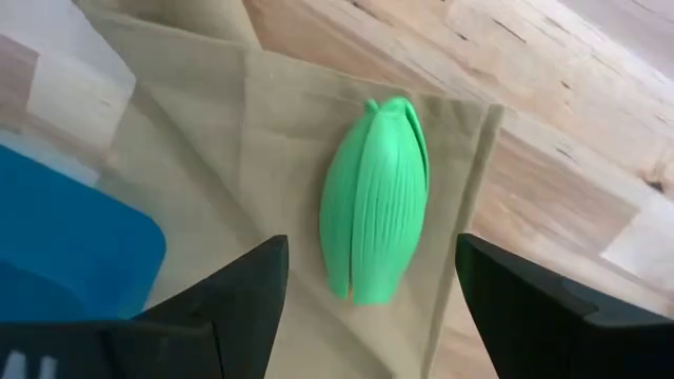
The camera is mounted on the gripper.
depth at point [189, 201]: 18.0 cm.
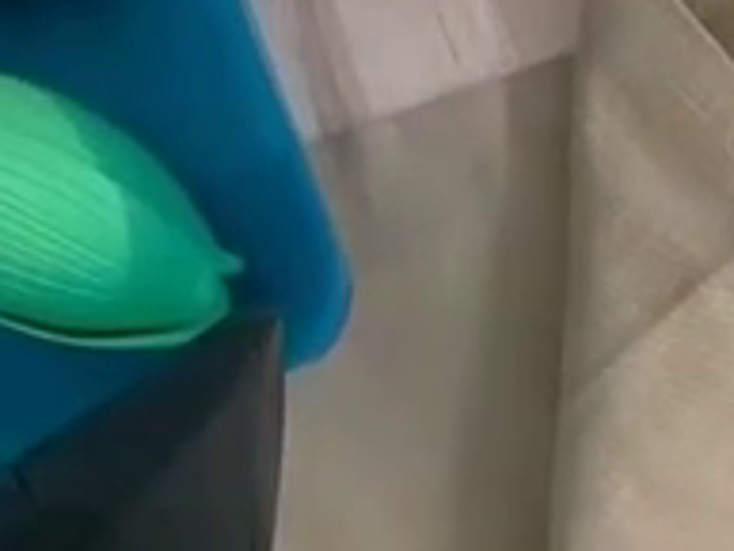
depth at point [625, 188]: 26.6 cm.
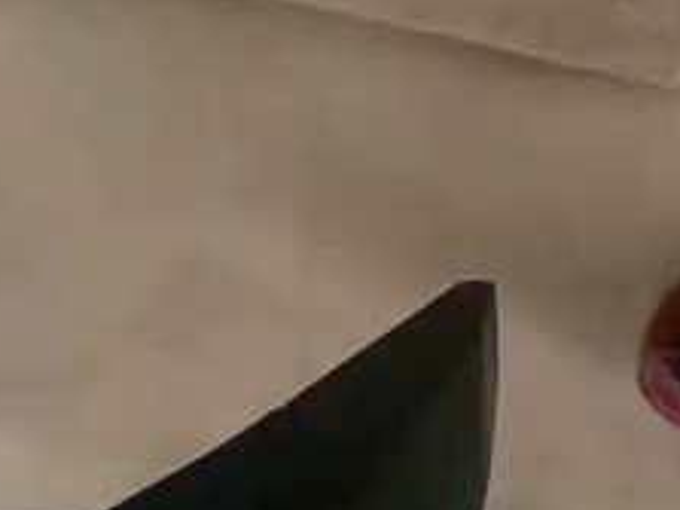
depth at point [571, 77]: 12.7 cm.
